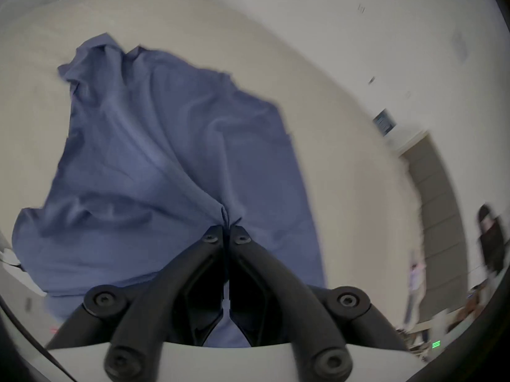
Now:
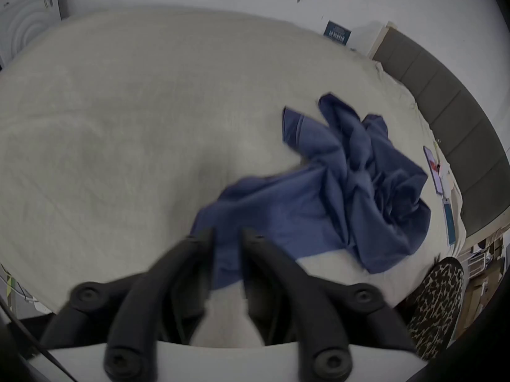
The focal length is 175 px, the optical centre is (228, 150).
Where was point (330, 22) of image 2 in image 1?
[384, 111]
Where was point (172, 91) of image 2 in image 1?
[311, 166]
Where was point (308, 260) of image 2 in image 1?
hidden
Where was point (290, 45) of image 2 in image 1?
[360, 135]
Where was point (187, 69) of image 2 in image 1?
[315, 144]
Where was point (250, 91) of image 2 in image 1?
[348, 185]
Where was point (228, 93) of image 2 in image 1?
[339, 182]
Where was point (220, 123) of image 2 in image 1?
[337, 210]
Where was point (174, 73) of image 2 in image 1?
[309, 145]
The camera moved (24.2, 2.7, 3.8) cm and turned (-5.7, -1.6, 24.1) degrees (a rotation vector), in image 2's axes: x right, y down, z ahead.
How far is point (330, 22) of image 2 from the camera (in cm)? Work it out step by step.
Match in image 1: (384, 111)
Lens distortion: too large to triangulate
Depth by eye ≈ 75.7 cm
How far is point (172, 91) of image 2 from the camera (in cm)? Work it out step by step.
Match in image 1: (311, 166)
Lens distortion: too large to triangulate
Depth by eye ≈ 25.6 cm
